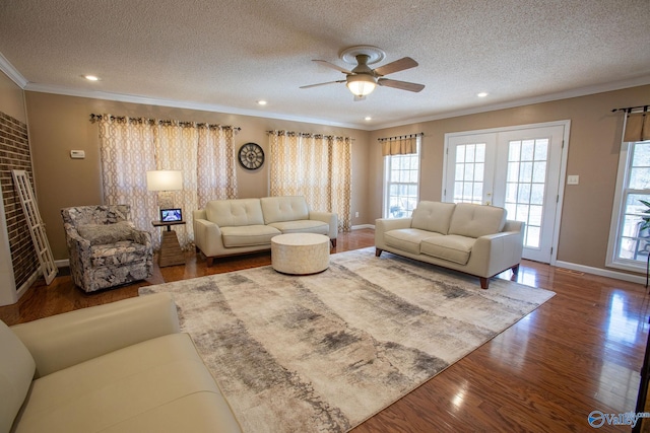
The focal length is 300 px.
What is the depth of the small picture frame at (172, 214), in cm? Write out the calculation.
Edge pixels: (160, 216), (182, 214)
Actual size ≈ 32.0 cm
Size in pixels = sqrt((182 - 160)^2 + (216 - 214)^2) = 22 px
Distance = focal length * actual size / size in pixels = 300 * 32.0 / 22 = 436.4 cm
